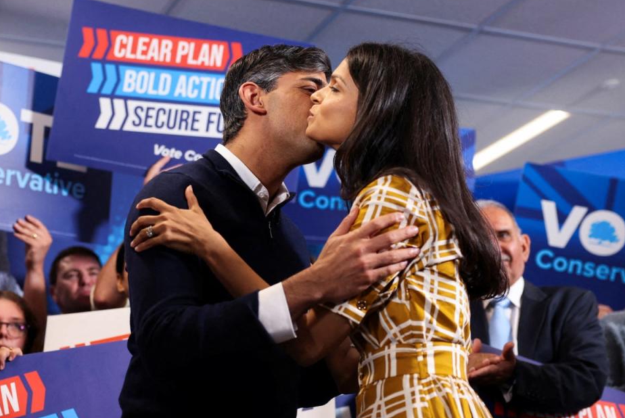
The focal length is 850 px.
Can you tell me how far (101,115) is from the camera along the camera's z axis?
3191 mm

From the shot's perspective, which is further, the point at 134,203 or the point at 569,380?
the point at 569,380

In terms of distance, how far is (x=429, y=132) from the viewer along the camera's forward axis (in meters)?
1.64

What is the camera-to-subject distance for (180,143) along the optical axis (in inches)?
129

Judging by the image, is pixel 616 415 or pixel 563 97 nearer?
pixel 616 415

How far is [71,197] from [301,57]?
1581 millimetres

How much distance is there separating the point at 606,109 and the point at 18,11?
4.83 metres

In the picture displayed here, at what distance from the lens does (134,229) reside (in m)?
1.70

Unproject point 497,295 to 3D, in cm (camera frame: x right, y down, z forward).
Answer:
(39, 18, 176)

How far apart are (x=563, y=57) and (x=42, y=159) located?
13.9 ft

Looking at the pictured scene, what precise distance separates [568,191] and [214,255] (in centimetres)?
252

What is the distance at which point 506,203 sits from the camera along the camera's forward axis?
4.32 meters

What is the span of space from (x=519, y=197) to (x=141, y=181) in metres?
1.66

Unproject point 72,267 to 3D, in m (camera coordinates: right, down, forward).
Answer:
(-0.96, 0.23, 3.39)

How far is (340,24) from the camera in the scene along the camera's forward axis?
19.1ft

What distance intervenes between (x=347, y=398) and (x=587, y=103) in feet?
16.9

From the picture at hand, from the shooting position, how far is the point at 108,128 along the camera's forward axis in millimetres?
3193

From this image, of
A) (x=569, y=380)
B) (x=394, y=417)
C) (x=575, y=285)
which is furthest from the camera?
(x=575, y=285)

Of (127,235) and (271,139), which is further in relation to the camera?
(271,139)

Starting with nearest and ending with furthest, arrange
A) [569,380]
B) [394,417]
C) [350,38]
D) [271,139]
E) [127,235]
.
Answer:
[394,417] < [127,235] < [271,139] < [569,380] < [350,38]

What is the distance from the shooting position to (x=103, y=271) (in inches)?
135

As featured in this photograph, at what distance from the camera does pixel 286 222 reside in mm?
2141

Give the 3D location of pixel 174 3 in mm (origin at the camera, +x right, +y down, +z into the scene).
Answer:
(-913, -1359, 5593)
